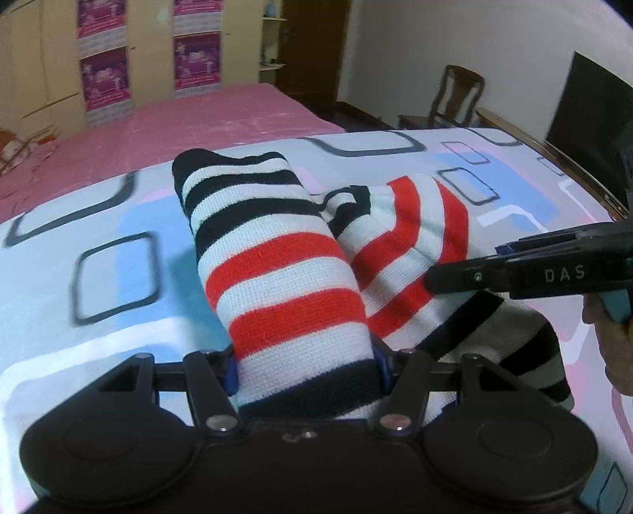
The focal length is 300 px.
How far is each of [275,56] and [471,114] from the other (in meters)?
1.903

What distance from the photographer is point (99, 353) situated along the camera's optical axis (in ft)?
0.620

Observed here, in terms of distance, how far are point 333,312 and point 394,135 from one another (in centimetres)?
58.7

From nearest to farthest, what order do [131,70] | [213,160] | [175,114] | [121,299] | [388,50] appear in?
1. [213,160]
2. [121,299]
3. [175,114]
4. [131,70]
5. [388,50]

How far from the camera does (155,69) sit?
1.591m

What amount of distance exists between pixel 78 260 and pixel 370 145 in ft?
1.700

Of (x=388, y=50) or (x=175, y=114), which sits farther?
(x=388, y=50)

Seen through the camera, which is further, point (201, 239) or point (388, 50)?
point (388, 50)

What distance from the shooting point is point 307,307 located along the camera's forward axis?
0.124 m

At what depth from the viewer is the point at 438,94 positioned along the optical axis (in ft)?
6.525

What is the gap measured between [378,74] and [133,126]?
2.462 m

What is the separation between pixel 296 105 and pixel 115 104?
1476 mm

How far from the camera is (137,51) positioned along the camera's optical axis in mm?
1403

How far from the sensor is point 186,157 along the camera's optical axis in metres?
0.196

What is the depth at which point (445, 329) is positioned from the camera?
0.161 m

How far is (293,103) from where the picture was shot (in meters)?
1.415

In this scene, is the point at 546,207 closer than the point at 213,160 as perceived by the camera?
No

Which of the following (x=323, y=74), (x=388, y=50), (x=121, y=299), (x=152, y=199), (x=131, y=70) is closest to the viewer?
(x=121, y=299)

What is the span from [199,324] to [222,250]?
0.374ft

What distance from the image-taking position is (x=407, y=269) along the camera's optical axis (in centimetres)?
18.1

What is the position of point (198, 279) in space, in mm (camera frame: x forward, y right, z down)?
(259, -106, 9)

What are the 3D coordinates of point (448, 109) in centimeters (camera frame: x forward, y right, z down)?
(198.1, 112.9, -132.9)

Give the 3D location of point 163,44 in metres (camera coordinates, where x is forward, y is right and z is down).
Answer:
(1.473, -1.100, -1.667)
